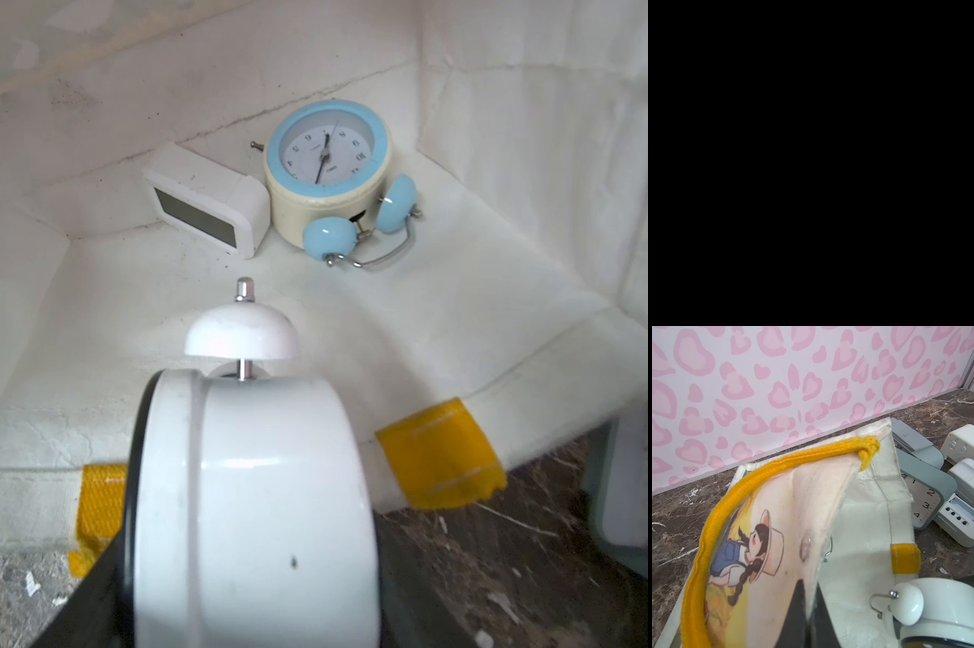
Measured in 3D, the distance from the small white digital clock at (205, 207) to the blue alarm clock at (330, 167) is 8 cm.
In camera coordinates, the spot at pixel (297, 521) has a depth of 8 cm.
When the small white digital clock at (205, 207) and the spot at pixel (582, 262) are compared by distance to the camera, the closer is the spot at pixel (582, 262).
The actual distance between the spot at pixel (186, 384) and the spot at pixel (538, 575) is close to 20 cm.
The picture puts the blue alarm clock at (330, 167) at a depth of 24 cm.
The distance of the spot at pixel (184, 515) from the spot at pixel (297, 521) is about 2 cm.
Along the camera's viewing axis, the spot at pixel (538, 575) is 20 cm out.
